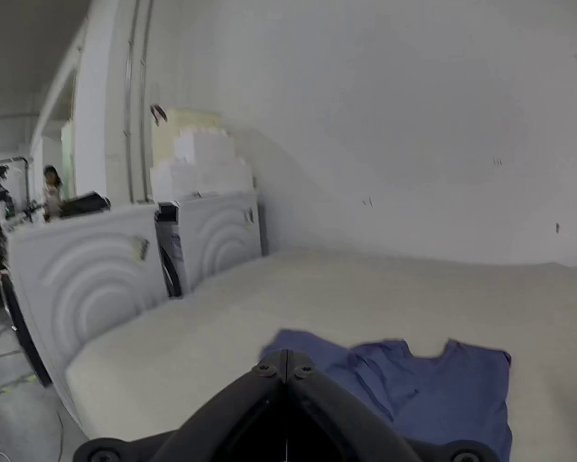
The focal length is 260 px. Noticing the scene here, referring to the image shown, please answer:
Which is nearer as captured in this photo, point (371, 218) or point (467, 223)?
point (467, 223)

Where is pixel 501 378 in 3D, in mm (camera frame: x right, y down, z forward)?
(413, 281, 342)

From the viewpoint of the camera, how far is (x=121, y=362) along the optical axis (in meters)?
0.495

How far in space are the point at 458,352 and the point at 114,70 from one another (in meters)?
2.266

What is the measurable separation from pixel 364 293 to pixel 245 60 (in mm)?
1558

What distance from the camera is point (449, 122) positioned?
995mm

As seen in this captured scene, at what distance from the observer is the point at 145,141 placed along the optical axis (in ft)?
5.427

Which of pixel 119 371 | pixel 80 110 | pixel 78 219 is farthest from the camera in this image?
pixel 80 110

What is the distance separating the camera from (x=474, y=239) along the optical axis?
1.025 metres

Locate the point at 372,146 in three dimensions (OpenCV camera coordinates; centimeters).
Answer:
(41.0, -41.7, 121.0)

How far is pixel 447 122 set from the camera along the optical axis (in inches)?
39.40

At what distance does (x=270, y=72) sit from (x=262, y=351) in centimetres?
150.1

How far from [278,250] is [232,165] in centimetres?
58.8

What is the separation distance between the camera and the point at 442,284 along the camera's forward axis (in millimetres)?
804

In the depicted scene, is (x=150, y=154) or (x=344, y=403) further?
(x=150, y=154)

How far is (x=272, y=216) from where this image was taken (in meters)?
1.589

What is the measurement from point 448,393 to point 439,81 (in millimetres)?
1238

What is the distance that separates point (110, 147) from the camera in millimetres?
1432

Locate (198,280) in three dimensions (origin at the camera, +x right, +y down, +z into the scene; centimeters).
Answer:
(-38.8, 21.5, 108.2)

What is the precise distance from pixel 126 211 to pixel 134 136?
1119 millimetres

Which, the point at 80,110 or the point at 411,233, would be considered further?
the point at 80,110

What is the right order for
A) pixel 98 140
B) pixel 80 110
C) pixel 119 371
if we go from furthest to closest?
pixel 80 110
pixel 98 140
pixel 119 371

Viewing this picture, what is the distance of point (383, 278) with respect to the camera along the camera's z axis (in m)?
0.912
